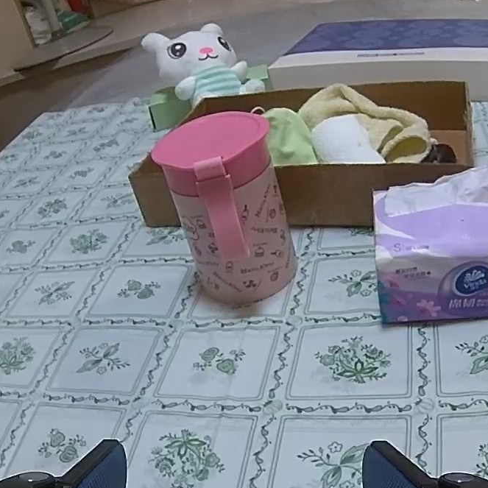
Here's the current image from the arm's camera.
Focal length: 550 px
1. Compared with the green cloth at 288,140, is the blue-and-white box at 362,51 on the right or the left in the picture?
Right.
2. To reach where the purple tissue pack sits, must the yellow towel at 399,134 move closer to the camera or farther from the camera?
Closer.
3. Is the pink cup too wide for the fingers, given they open to 49 mm? (Y/N)
Y.
